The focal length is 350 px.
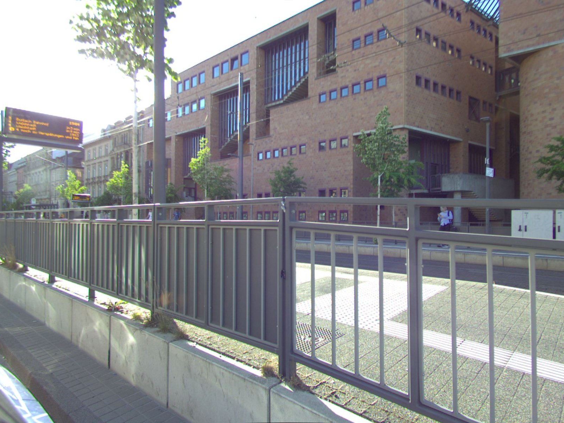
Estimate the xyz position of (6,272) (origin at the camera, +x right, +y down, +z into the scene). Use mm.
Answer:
(-4486, 966, 5862)

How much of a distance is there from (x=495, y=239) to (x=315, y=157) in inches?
862

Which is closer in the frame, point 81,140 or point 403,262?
point 81,140

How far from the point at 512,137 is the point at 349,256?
38362mm

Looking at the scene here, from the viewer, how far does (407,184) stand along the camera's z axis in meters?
23.5

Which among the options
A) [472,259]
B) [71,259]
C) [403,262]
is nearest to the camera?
[71,259]

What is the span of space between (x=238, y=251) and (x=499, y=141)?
34991mm

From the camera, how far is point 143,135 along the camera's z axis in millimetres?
56605

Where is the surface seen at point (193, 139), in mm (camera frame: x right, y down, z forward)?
(-12258, -9811, 49311)

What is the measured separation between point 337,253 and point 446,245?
4175 mm

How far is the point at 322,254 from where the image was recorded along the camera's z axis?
1350 centimetres

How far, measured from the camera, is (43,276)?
17.4 feet

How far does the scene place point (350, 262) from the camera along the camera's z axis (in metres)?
10.9

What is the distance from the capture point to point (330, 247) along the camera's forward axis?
533 inches

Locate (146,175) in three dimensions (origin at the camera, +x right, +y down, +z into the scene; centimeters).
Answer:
(-2014, -528, 5303)

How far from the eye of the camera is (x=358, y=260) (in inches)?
450

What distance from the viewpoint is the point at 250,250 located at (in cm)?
1554

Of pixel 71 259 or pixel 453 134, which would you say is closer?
pixel 71 259

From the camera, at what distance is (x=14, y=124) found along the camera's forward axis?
8306mm

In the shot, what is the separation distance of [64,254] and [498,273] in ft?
29.3

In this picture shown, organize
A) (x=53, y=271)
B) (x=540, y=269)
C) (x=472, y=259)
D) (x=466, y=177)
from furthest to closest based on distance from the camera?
(x=466, y=177), (x=472, y=259), (x=540, y=269), (x=53, y=271)

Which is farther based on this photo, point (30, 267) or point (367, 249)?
point (367, 249)

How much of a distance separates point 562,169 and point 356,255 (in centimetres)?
1454
